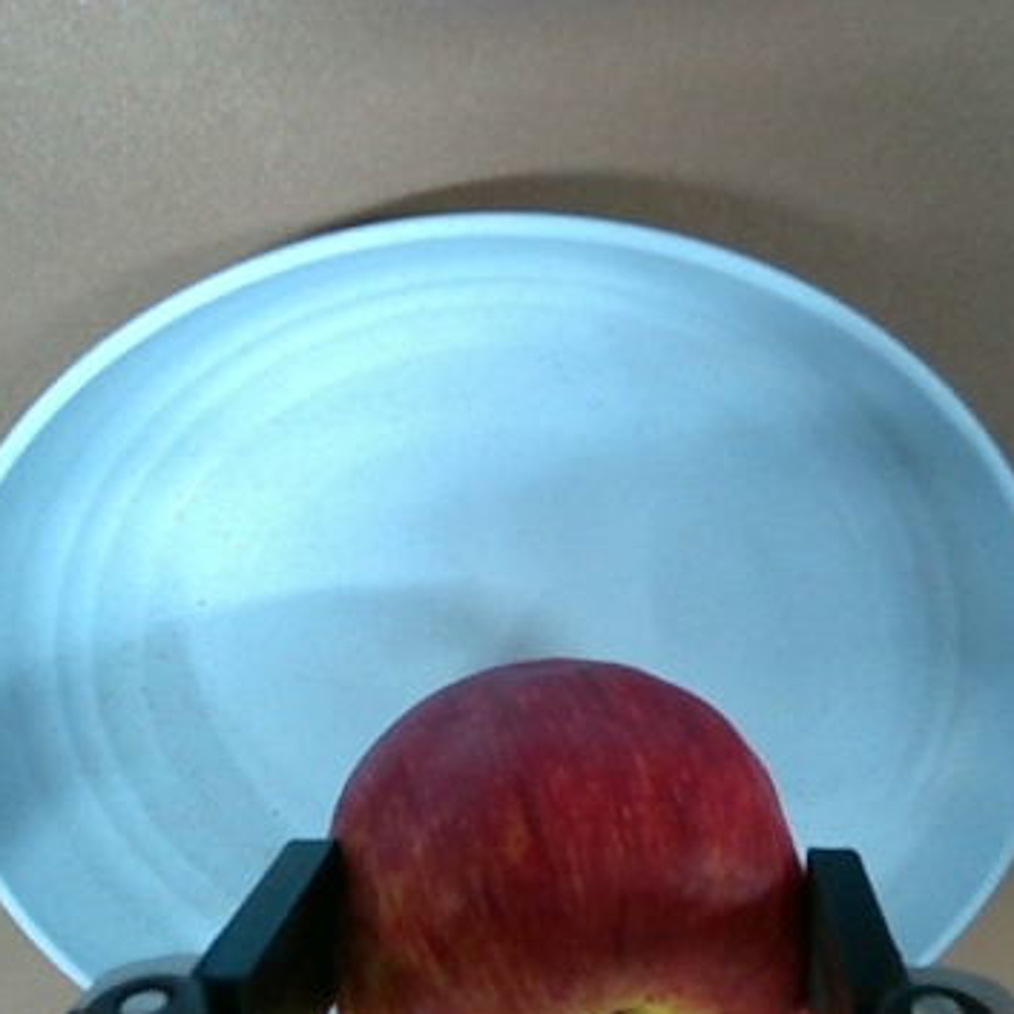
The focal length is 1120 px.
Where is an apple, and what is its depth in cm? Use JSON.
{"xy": [570, 963], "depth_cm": 13.5}
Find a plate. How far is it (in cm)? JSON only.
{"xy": [397, 458], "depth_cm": 18.9}
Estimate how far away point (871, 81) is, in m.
0.17
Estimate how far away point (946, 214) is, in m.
0.18
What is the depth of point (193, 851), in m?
0.22
